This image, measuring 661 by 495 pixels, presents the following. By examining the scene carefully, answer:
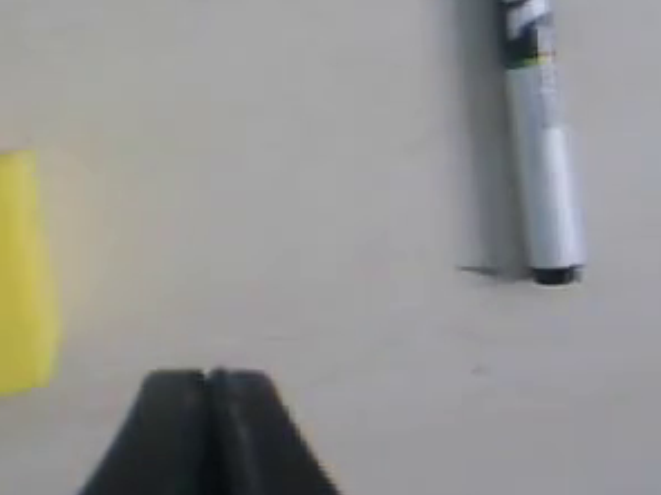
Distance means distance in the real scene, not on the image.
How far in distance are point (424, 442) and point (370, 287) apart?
0.172ft

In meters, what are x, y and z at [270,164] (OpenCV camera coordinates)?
(-0.019, -0.026, 0.343)

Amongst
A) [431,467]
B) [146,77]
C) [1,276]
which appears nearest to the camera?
[1,276]

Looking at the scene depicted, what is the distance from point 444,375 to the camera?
36.1cm

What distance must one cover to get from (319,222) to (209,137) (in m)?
0.044

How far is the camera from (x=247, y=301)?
34.7 centimetres

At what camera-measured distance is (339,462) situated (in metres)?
0.359

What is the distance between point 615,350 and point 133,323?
154 millimetres

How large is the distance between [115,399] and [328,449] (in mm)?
69

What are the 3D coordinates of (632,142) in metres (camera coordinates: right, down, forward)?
(0.095, -0.034, 0.362)

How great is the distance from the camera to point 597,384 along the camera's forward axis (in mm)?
370

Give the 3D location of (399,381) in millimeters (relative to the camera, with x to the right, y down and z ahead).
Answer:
(21, 42, 359)

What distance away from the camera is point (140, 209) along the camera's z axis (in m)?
0.338

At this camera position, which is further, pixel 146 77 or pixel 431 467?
pixel 431 467

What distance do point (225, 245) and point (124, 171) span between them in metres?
0.039

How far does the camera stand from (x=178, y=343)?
0.345 metres

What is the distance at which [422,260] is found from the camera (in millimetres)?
355

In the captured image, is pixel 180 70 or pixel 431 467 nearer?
pixel 180 70

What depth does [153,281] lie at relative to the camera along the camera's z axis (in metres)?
0.342

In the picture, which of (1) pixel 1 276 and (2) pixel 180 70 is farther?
(2) pixel 180 70

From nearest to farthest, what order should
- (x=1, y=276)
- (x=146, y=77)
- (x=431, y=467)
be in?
(x=1, y=276) → (x=146, y=77) → (x=431, y=467)

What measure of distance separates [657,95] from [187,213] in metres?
0.153

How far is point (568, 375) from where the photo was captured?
36.8 cm
